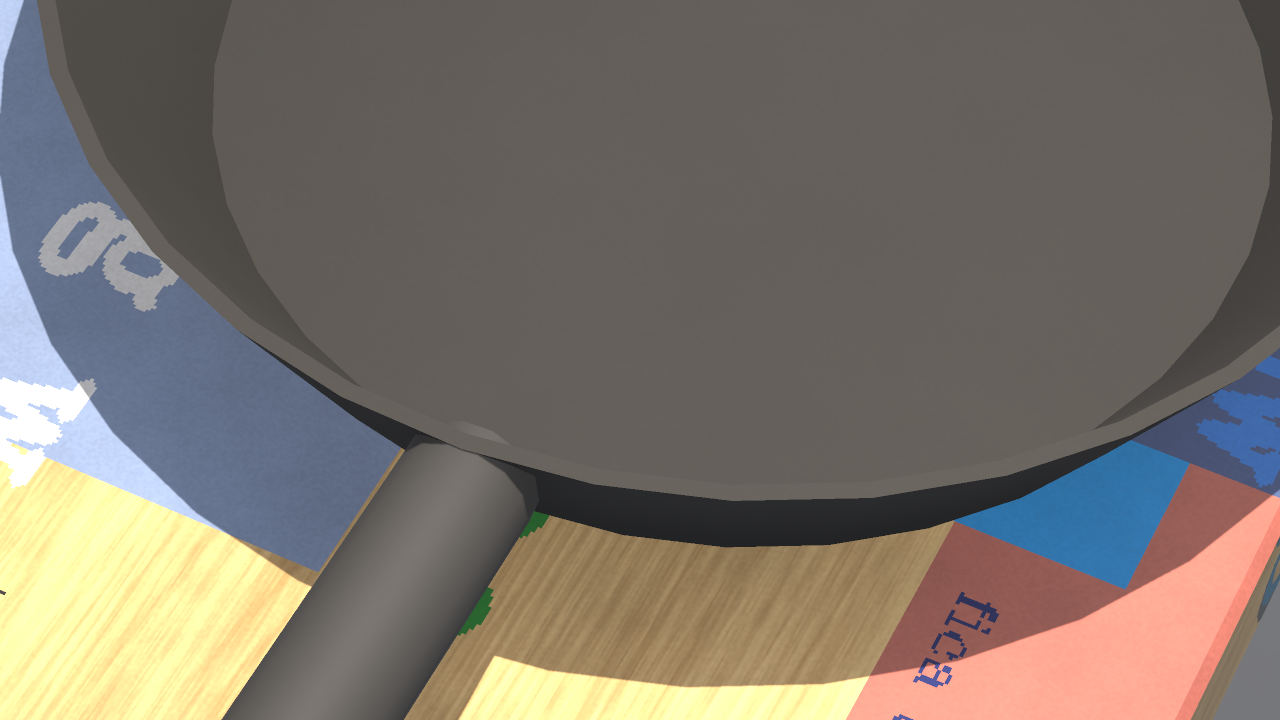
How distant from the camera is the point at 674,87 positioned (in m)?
0.712

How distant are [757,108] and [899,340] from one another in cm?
5.6

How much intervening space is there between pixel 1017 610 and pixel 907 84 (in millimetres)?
111

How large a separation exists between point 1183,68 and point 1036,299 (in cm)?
6.1

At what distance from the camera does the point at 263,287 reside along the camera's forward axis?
67.7cm

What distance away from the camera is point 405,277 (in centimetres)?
68.4

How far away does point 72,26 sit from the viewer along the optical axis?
66.7 centimetres

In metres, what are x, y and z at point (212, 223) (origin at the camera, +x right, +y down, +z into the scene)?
(-0.071, -0.023, 0.677)

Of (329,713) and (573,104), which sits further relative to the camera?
(573,104)

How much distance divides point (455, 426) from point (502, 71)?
0.116 meters

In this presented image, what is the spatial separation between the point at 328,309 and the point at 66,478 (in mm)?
53

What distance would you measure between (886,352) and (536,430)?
2.39 inches

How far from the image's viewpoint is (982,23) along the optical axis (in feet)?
2.375

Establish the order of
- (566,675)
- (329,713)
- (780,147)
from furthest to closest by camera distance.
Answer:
1. (780,147)
2. (566,675)
3. (329,713)

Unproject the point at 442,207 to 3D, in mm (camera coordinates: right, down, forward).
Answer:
(-34, -26, 694)

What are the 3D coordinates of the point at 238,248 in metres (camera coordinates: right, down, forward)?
(-0.068, -0.019, 0.682)

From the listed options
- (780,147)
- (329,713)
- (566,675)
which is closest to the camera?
(329,713)

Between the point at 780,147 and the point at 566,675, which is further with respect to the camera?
the point at 780,147

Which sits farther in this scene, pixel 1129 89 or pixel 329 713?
pixel 1129 89

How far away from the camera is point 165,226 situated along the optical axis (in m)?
0.643

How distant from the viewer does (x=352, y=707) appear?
57.2 cm

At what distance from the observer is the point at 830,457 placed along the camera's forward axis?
66.2 centimetres

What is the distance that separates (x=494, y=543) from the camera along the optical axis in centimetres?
60.6
